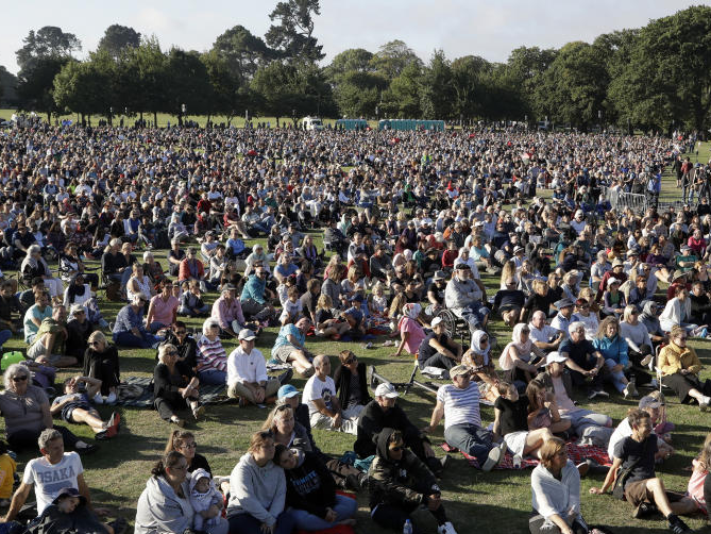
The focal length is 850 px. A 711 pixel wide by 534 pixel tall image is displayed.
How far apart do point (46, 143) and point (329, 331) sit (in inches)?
1349

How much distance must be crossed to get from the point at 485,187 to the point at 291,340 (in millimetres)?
20295

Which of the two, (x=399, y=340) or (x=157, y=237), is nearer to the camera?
(x=399, y=340)

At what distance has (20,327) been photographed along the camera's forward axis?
12.3 metres

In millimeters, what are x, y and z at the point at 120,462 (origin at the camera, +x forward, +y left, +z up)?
(7741, 2118, -1760)

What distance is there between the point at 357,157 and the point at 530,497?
122 ft

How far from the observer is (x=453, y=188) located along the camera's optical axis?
29.1 meters

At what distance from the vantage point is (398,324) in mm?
12403

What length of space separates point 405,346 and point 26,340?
499 centimetres

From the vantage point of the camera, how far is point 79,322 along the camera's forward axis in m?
10.7

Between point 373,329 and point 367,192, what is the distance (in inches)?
623

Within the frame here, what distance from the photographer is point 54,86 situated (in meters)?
76.1

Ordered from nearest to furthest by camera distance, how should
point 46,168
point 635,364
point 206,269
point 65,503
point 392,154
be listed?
point 65,503
point 635,364
point 206,269
point 46,168
point 392,154

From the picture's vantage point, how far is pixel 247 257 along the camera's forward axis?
17.3 meters

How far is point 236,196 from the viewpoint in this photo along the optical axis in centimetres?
2505

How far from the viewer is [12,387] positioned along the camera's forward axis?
25.4ft

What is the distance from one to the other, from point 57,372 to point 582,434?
20.3 feet

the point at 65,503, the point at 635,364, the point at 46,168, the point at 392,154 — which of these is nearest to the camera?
the point at 65,503

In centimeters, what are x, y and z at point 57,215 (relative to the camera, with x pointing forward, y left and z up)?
(1991, 689, 120)

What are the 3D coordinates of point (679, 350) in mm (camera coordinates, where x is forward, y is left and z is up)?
(9681, -3742, -963)

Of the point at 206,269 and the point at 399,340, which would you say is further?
the point at 206,269

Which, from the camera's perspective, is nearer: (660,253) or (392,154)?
(660,253)

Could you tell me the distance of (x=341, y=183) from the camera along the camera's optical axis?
29.3 meters
